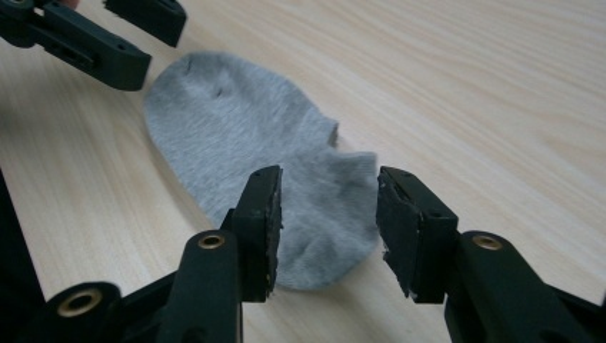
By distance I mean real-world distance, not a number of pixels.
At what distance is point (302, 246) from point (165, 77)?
0.14m

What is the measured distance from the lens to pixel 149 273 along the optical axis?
14.7 centimetres

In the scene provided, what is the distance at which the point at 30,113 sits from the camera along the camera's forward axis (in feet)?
0.70

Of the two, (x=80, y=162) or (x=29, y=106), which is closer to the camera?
(x=80, y=162)

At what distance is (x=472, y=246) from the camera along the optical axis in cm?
6.3

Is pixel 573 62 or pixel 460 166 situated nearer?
pixel 460 166

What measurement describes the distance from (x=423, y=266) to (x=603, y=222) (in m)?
0.13

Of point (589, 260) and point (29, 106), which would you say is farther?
point (29, 106)

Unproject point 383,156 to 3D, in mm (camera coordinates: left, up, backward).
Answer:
(-45, 9, -170)

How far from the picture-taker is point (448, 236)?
0.07m

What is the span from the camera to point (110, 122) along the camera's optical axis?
0.664 ft

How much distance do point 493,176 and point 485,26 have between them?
0.425 feet

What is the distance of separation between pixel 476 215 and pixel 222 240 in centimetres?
13.1

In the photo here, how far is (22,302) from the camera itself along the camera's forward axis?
0.699 feet

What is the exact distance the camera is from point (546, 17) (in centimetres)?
22.1

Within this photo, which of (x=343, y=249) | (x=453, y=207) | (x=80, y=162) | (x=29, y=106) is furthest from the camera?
(x=29, y=106)

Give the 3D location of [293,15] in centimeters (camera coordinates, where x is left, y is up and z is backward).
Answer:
(0.6, 12.7, -24.9)

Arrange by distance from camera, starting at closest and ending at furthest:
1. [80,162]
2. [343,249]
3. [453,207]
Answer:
[343,249] < [453,207] < [80,162]

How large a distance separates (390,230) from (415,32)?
0.19 meters

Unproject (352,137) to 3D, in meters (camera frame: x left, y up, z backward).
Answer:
(-0.029, 0.020, -0.179)

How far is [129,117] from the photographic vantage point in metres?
0.20

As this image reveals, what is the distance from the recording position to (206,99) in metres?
0.19

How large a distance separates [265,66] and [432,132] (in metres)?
0.12
